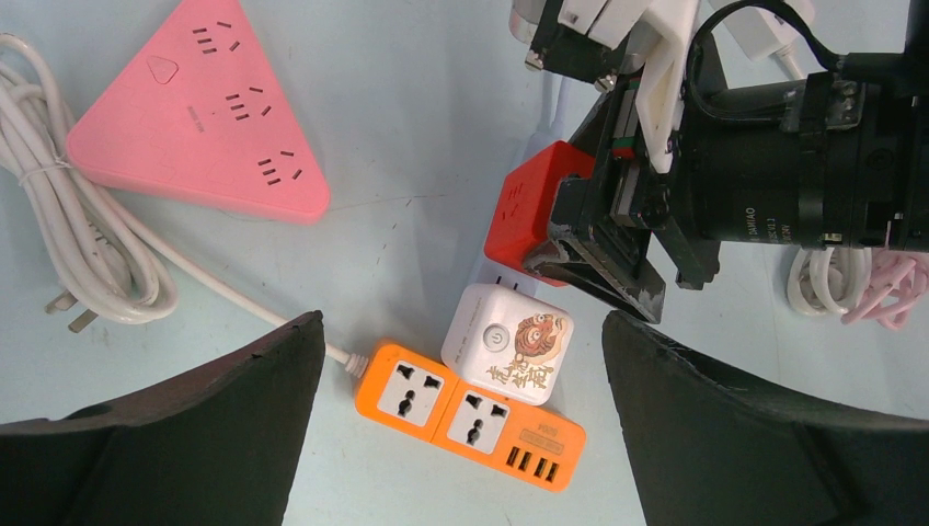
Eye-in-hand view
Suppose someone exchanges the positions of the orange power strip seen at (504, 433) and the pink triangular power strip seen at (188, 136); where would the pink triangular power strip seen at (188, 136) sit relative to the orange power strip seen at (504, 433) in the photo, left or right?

right

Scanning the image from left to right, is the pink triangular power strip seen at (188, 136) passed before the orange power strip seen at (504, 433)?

yes

